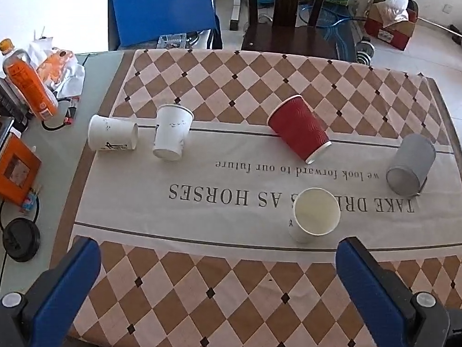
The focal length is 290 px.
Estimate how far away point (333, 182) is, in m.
0.52
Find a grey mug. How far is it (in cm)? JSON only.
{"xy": [410, 159], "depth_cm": 45.0}
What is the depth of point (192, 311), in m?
0.41
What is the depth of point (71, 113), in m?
0.63
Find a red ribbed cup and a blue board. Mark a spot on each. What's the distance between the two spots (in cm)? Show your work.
Red ribbed cup: pixel (299, 128), depth ≈ 50.3 cm
Blue board: pixel (163, 9), depth ≈ 113.5 cm
Offset in the image plane ≈ 70.3 cm
Depth offset = 113.5 - 50.3 = 63.2 cm
Distance = √(offset in the image plane² + depth offset²) = √(70.3² + 63.2²) = 94.5 cm
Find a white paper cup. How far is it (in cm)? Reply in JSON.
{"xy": [315, 215], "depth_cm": 45.0}
